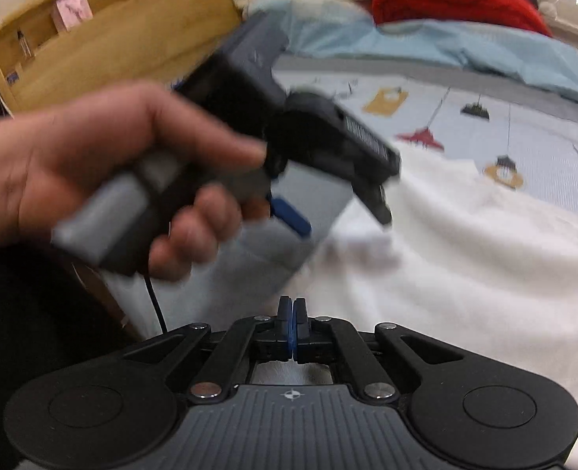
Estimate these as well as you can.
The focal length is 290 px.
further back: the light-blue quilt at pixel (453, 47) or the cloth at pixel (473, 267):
The light-blue quilt
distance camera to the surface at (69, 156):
4.3 in
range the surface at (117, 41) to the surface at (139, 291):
37.2 in
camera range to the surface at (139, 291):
13.1 in
